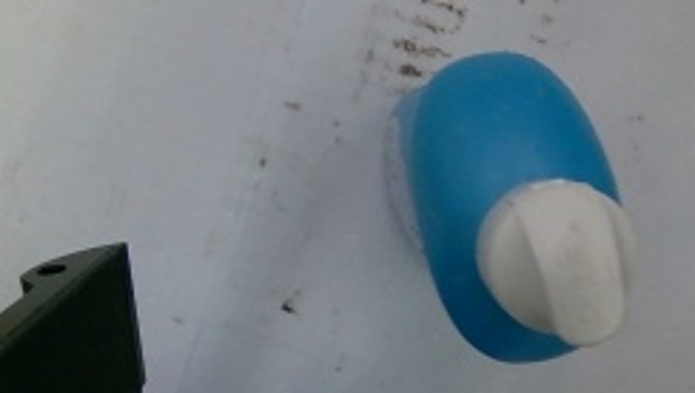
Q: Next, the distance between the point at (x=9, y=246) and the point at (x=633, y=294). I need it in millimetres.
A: 327 mm
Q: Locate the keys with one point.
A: not in the image
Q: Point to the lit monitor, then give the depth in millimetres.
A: not in view
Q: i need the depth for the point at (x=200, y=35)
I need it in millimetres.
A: 313 mm
